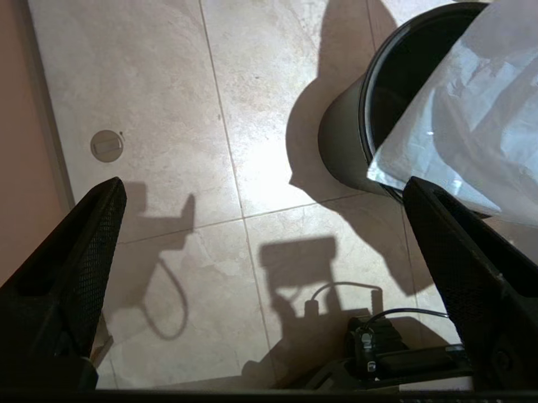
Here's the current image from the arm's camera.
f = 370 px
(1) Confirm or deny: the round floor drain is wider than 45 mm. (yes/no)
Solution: Yes
